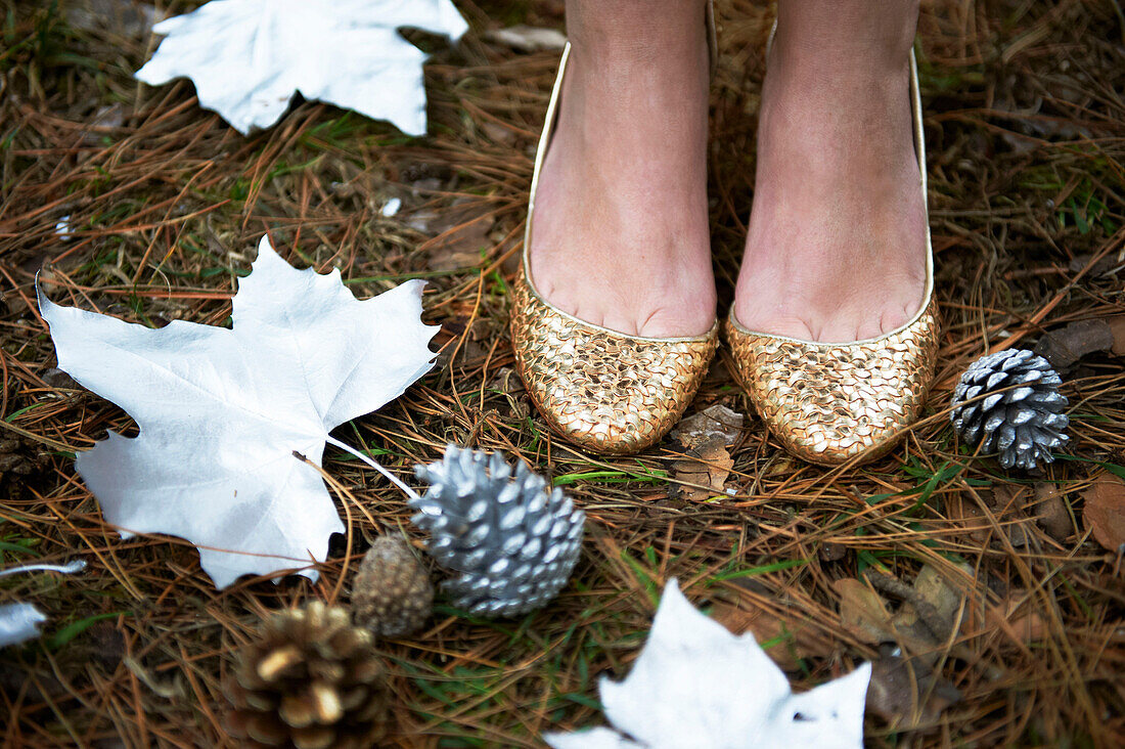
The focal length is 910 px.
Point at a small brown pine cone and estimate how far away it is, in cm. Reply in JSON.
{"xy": [392, 589], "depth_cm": 30.0}
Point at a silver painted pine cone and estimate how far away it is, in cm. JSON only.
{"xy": [497, 531], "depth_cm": 29.4}
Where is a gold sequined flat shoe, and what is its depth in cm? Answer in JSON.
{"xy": [599, 359], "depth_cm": 37.8}
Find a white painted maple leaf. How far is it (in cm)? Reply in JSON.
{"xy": [242, 409], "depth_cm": 34.7}
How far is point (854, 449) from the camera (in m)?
0.355
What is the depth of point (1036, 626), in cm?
31.2
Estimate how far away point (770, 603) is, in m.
0.323
